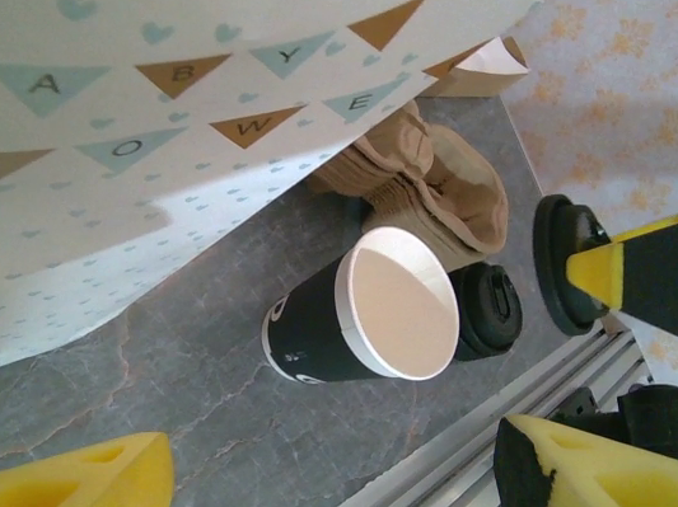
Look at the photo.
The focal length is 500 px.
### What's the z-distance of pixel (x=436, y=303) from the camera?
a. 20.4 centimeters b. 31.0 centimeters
b. 31.0 centimeters

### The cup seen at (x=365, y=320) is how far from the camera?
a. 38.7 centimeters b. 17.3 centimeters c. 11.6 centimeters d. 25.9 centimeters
d. 25.9 centimeters

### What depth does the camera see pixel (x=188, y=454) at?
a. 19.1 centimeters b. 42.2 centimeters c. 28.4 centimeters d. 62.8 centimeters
c. 28.4 centimeters

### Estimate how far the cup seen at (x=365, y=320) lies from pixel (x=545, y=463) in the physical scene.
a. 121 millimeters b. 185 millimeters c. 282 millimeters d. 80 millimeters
b. 185 millimeters

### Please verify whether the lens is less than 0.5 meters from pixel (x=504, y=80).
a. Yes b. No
b. No

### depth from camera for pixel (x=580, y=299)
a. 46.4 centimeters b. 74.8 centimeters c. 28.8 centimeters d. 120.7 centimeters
c. 28.8 centimeters

